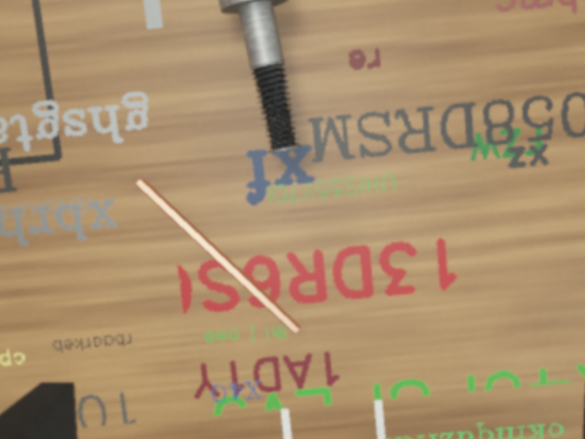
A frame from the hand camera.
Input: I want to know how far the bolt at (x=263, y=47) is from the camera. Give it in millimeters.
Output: 188 millimeters
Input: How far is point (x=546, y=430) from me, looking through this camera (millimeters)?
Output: 215 millimeters
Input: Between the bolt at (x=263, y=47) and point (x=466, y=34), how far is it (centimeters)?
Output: 5.9 centimeters
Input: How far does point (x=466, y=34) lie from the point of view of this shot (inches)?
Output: 7.8 inches
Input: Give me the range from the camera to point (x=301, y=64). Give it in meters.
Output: 0.202 meters
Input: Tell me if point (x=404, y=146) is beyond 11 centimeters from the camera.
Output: yes
